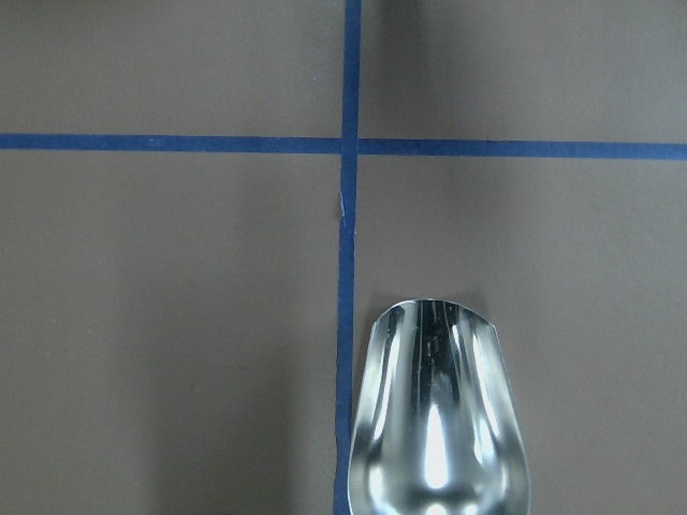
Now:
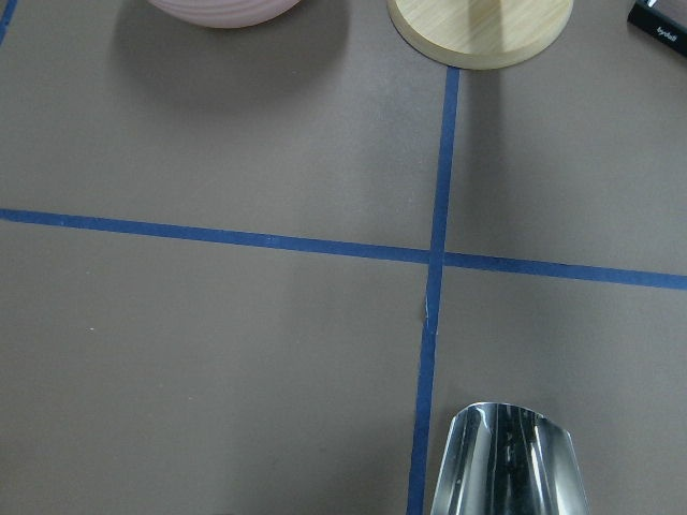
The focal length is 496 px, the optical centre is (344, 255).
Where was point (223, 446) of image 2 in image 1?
[135, 376]
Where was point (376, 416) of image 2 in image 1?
[296, 327]
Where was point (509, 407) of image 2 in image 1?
[434, 302]
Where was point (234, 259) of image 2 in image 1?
[113, 168]
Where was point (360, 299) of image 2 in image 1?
[266, 203]
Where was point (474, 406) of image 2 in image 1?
[398, 305]
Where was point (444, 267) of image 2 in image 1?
[359, 156]
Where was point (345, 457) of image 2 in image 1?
[267, 372]
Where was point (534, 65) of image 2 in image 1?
out of view
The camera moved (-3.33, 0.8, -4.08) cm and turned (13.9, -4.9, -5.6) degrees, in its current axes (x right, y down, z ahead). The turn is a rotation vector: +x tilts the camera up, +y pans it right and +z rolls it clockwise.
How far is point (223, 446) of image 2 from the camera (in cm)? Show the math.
Match in image 1: (135, 376)
Lens distortion: small
With the camera's turn undone = (135, 376) rotated by (-13.9, 4.9, 5.6) degrees = (150, 486)
Disparity in x = 150 - 223 = -73 px
Pixels from centre = 150 - 344 = -194 px
Depth = (focal length × move right - pixels from centre × move ahead) / disparity = (496 × (-3.33) - (-194) × (-4.08)) / (-73) = (-1651.68 - 791.52) / (-73) = -2443.2 / (-73) = 33.5 cm
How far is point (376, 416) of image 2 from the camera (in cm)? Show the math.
Match in image 1: (296, 327)
Lens distortion: small
With the camera's turn undone = (296, 327) rotated by (-13.9, 4.9, 5.6) degrees = (324, 453)
Disparity in x = 324 - 376 = -52 px
Pixels from centre = 324 - 344 = -20 px
Depth = (focal length × move right - pixels from centre × move ahead) / disparity = (496 × (-3.33) - (-20) × (-4.08)) / (-52) = (-1651.68 - 81.6) / (-52) = -1733.28 / (-52) = 33.3 cm
